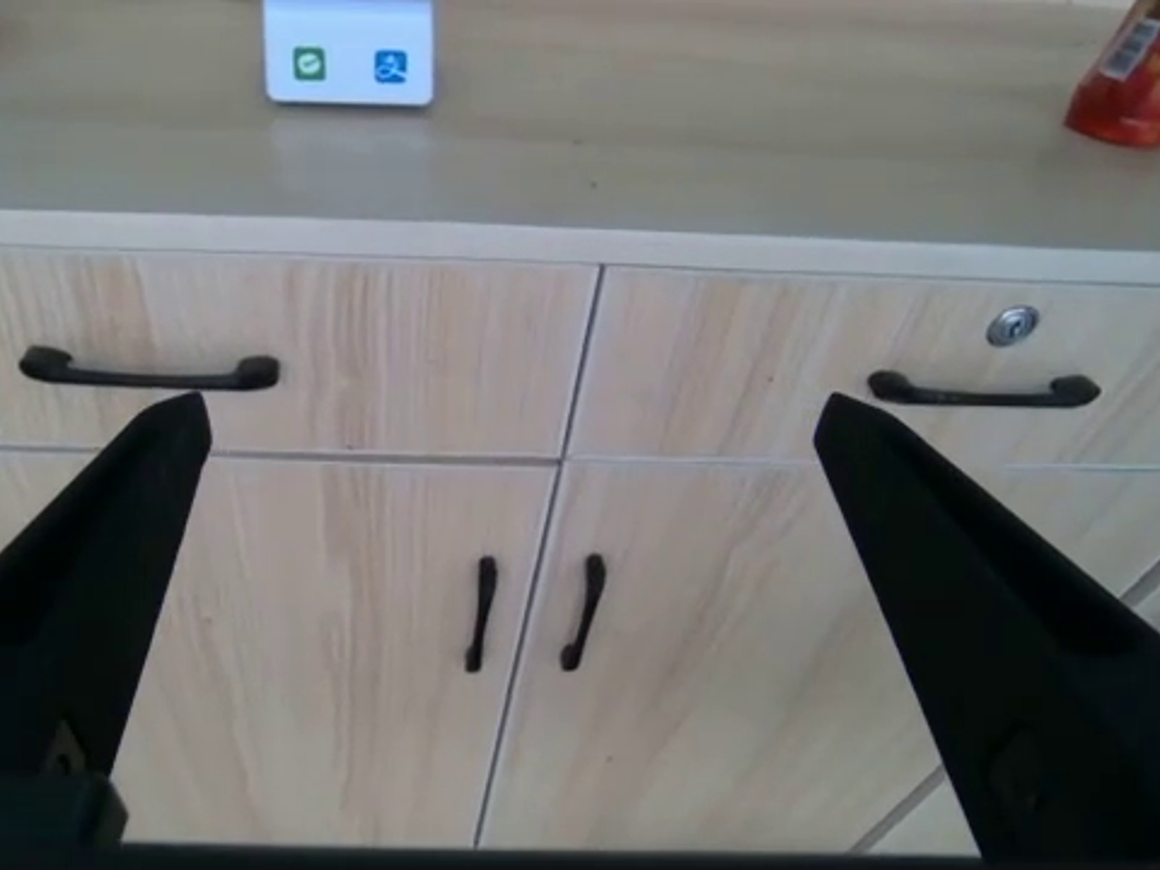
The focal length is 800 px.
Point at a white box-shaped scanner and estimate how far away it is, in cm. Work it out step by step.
Position in the image: (351, 49)
Edges: (264, 54), (433, 54)
Size in the image = 433 − 264 = 169 px
Real size ≈ 9.4 cm
Distance from the camera = focal length × real size / size in the image = 800 × 9.4 / 169 = 44.5 cm
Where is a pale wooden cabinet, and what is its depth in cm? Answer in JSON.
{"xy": [390, 315], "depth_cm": 40.6}
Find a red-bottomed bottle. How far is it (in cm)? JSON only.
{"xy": [1151, 88], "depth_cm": 48.7}
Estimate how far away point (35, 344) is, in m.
0.411
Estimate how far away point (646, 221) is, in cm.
38.7
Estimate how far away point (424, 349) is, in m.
0.421
